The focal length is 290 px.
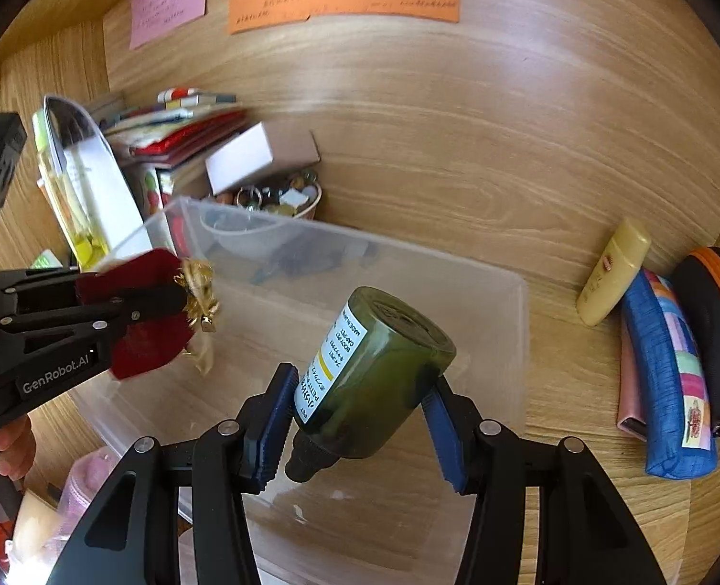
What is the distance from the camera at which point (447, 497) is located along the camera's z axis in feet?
0.424

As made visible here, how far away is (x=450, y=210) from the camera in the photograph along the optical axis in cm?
25.1

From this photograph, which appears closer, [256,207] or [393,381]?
[393,381]

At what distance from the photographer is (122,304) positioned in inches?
4.11

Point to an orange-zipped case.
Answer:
(715,325)

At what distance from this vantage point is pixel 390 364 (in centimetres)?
8.5

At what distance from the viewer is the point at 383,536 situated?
0.377ft

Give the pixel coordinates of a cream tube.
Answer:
(615, 273)

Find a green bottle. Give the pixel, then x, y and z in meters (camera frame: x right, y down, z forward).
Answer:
(381, 373), at (0.006, 0.024, 0.086)

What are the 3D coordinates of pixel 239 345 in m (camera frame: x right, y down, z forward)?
(-0.087, 0.038, 0.199)

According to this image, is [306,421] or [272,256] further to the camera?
[272,256]

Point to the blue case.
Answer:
[667,378]

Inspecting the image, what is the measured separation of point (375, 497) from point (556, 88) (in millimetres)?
300

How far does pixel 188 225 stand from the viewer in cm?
21.8

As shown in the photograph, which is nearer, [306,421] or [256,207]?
[306,421]

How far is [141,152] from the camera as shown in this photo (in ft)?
0.535

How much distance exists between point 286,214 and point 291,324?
3.33 inches

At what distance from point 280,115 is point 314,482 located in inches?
11.62

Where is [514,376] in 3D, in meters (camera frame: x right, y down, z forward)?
(0.063, 0.034, 0.106)

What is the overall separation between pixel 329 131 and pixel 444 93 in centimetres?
10.6

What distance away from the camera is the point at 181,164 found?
0.195m
